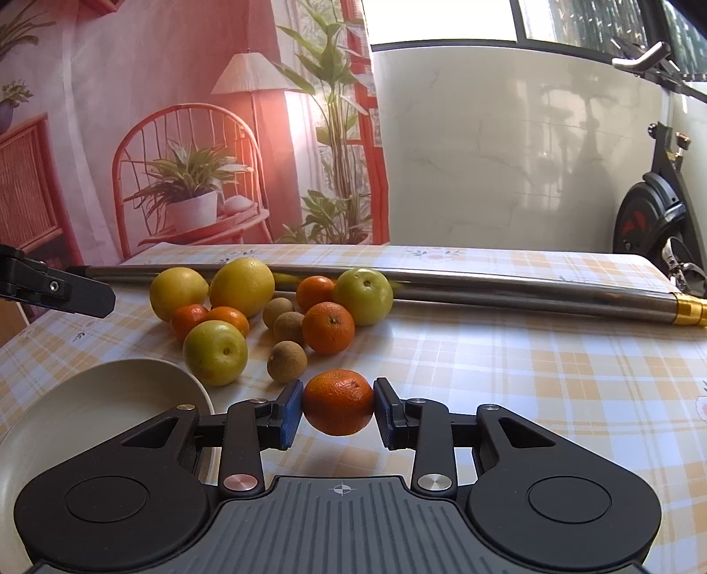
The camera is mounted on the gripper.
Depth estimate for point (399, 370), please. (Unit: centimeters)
21.7 cm.
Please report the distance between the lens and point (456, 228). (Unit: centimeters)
128.1 cm.
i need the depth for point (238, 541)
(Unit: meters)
0.042 m.
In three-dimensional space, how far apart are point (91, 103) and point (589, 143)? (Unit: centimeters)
162.0 cm.
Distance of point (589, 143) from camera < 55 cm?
No.
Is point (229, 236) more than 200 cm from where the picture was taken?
No.
